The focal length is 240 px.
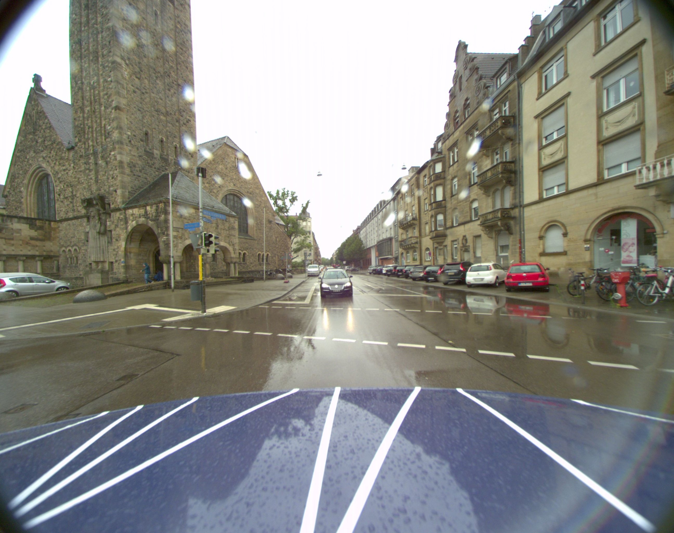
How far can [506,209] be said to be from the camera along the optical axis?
18697 millimetres

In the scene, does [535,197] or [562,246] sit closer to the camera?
[562,246]

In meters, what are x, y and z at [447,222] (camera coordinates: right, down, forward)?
(13.37, -5.74, 29.06)

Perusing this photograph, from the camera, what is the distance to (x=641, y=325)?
240 inches

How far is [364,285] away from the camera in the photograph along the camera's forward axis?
781 inches

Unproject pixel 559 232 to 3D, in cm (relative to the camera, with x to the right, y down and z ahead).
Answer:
(1438, -242, 1540)

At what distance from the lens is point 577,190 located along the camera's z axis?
13902 mm

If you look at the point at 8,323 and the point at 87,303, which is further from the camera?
the point at 87,303

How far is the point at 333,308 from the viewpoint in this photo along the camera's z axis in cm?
991

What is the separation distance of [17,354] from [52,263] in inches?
1064

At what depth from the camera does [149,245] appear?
2127 centimetres

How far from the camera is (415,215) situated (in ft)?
123

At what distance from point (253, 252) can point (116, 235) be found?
17096 mm

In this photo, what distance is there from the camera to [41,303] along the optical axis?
1386 centimetres

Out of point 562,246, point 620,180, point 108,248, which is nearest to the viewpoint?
point 620,180

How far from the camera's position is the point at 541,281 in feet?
36.0

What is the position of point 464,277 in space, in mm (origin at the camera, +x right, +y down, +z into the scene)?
(8730, 549, 16357)

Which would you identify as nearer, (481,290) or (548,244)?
(481,290)

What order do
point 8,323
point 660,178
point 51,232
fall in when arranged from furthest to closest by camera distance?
point 51,232 → point 660,178 → point 8,323

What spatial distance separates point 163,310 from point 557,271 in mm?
22749

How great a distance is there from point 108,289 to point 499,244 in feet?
105

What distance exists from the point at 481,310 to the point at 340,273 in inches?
345

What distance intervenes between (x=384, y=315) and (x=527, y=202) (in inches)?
667
